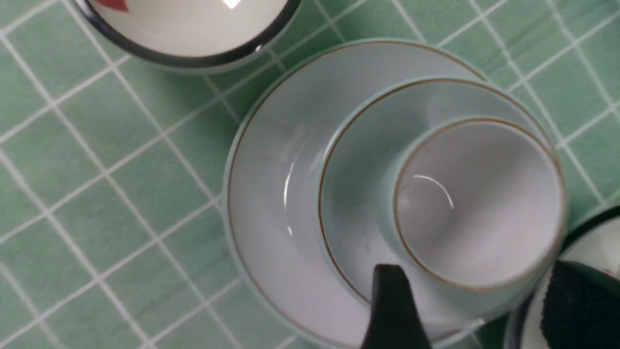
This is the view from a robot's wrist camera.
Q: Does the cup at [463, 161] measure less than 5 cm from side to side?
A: Nope
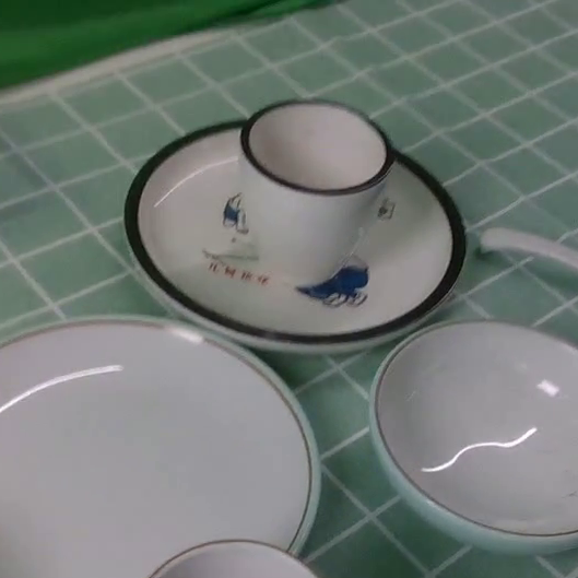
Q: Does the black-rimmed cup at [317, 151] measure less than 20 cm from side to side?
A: Yep
